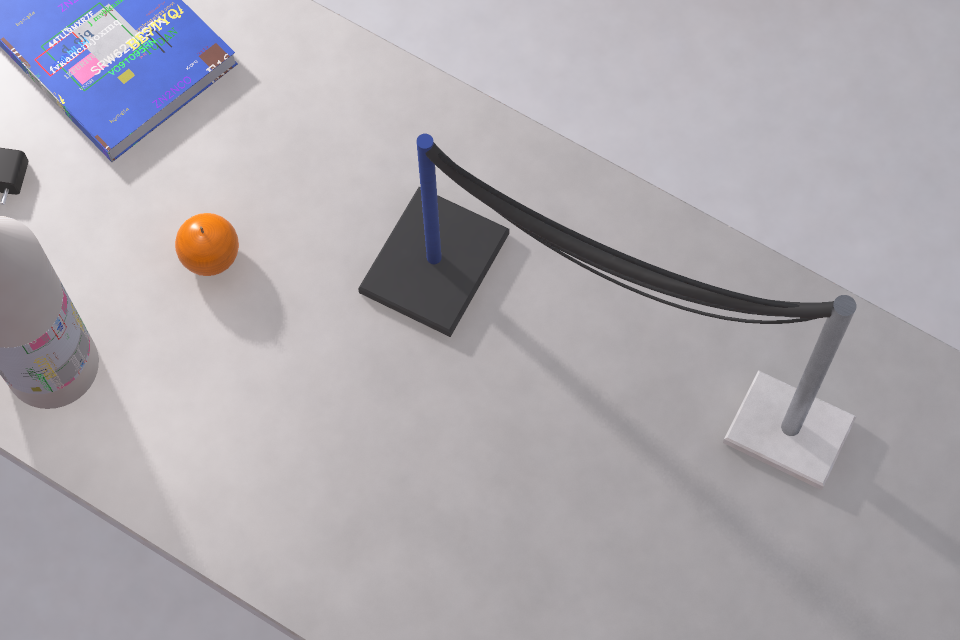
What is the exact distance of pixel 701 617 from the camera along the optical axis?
1641 mm

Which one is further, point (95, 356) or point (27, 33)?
point (27, 33)

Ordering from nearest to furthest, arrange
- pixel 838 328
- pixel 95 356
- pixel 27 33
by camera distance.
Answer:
1. pixel 838 328
2. pixel 95 356
3. pixel 27 33

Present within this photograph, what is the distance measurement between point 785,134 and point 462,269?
0.915 meters

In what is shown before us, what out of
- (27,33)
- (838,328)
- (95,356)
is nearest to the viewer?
(838,328)

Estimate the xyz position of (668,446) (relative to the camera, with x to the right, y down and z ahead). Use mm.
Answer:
(173, 116, 1702)

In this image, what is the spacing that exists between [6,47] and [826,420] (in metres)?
0.883

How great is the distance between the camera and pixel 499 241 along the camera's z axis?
1767 mm

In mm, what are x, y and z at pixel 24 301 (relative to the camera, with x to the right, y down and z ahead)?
(-374, -15, 1518)

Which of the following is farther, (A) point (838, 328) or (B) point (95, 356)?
(B) point (95, 356)

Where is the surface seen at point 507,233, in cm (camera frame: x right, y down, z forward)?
(2.6, -8.3, 177.5)

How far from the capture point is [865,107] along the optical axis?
254.9 centimetres

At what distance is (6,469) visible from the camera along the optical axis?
2362mm

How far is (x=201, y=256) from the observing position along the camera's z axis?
5.668 feet

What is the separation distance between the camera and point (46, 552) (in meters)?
2.320

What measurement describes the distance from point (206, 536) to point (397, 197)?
0.379m

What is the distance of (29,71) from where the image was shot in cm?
183.6

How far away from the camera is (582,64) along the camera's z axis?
2579 mm

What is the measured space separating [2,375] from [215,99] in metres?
0.363

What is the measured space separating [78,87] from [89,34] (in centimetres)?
6.1

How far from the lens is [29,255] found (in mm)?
1511

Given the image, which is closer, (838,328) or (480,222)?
(838,328)

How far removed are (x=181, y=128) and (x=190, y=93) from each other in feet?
0.120
